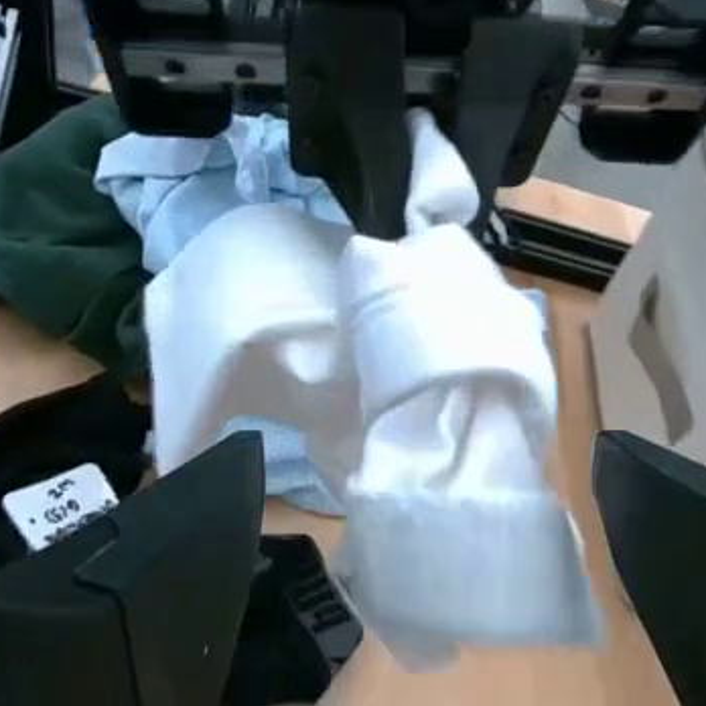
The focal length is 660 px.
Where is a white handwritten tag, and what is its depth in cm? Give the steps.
Position in the image: (49, 508)
Edges: (15, 526), (106, 480)
Size in the image = √((106 - 15)² + (526 - 480)²) = 102 px
Real size ≈ 4.6 cm
Distance from the camera = focal length · real size / size in the image = 660 · 4.6 / 102 = 29.8 cm
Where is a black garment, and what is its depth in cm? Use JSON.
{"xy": [76, 427], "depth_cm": 35.1}
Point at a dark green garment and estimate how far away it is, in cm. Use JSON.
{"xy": [41, 246], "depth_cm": 40.7}
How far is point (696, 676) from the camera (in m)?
0.080
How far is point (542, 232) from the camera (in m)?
0.690
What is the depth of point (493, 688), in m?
0.380
